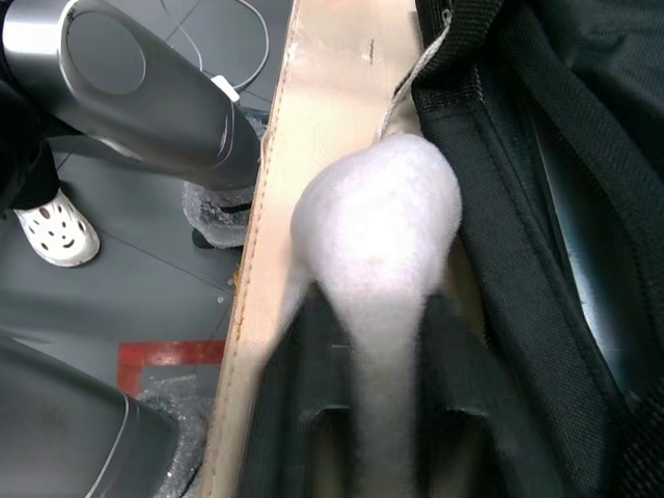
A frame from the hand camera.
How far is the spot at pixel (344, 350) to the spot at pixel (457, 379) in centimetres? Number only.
1.7
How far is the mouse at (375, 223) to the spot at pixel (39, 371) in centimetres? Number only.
24.4
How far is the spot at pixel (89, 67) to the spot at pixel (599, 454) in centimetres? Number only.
29.8
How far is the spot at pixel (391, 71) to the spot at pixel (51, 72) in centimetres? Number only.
21.3
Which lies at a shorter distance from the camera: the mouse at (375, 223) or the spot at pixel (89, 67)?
mouse at (375, 223)
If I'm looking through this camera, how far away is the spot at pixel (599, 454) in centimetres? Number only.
7.6
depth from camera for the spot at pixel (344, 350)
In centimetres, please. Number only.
6.4
